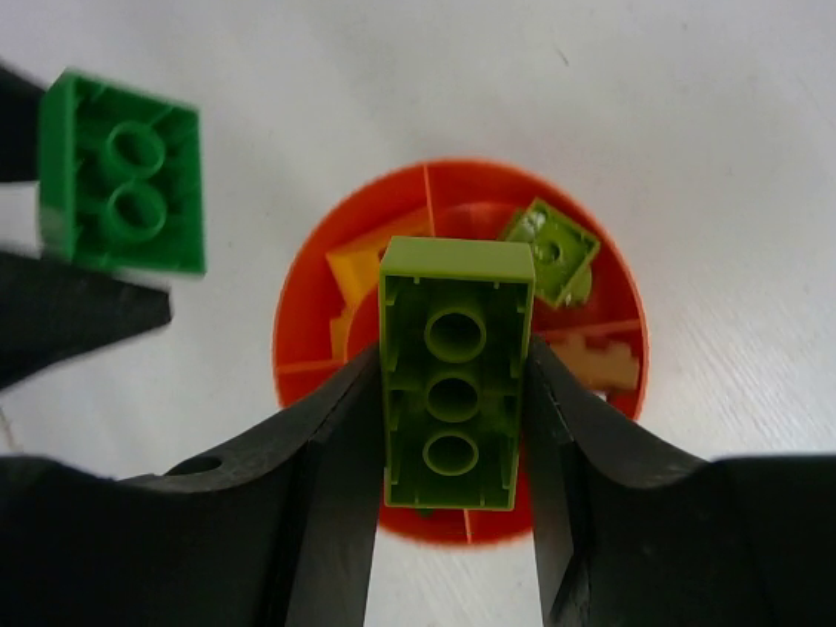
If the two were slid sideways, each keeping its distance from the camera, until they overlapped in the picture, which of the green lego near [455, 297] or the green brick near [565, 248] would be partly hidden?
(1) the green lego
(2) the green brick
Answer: 2
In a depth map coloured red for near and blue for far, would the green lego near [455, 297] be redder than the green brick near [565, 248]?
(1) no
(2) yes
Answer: 2
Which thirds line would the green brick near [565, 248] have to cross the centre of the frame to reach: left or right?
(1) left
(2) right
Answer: 1
